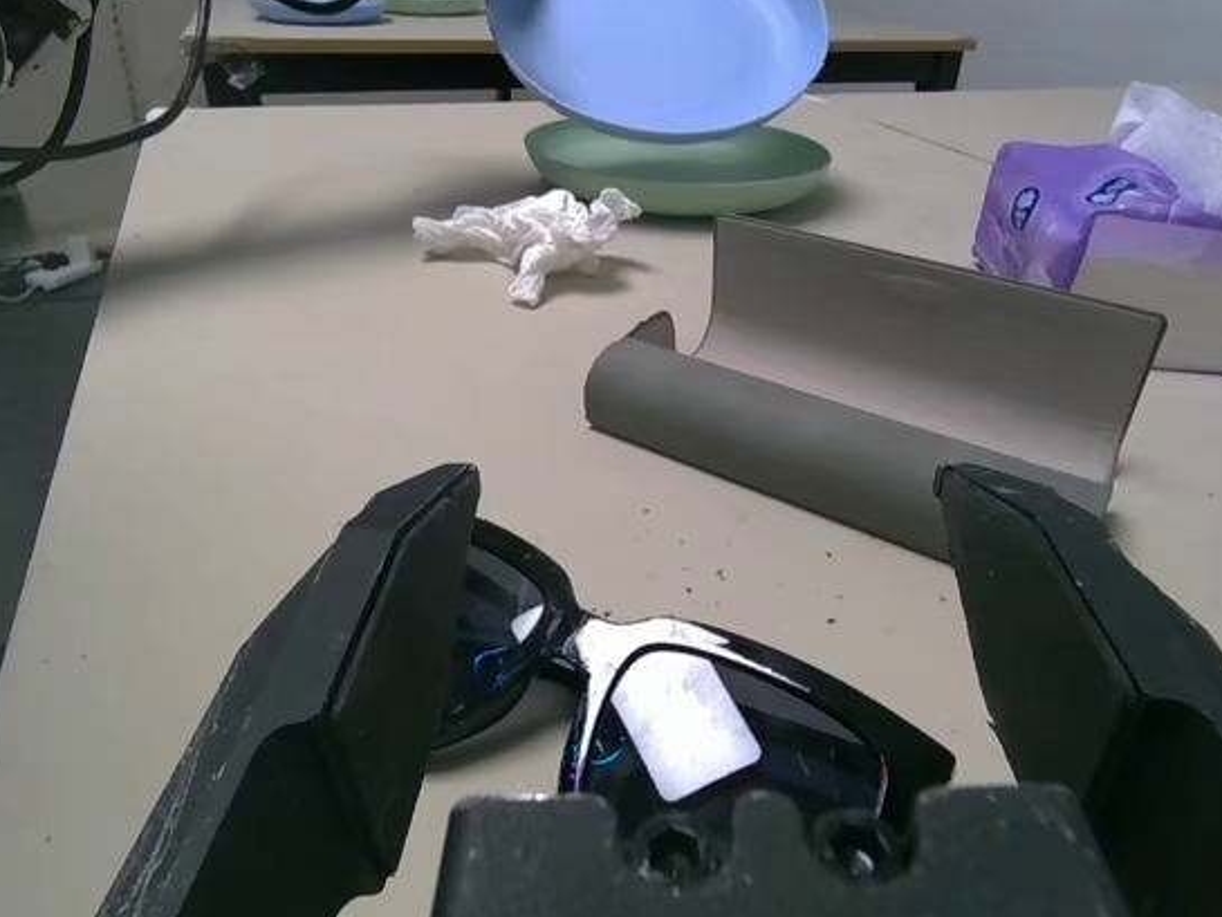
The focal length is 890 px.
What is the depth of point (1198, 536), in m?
0.255
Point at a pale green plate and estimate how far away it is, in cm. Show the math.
Position in the image: (684, 162)
Opposite edges: (533, 163), (826, 176)
Apparent size = sqrt((826 - 533)^2 + (176 - 163)^2) = 293 px
True size ≈ 16.7 cm
Distance = focal length * true size / apparent size = 890 * 16.7 / 293 = 50.7 cm
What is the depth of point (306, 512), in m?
0.238
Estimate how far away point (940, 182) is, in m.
0.601
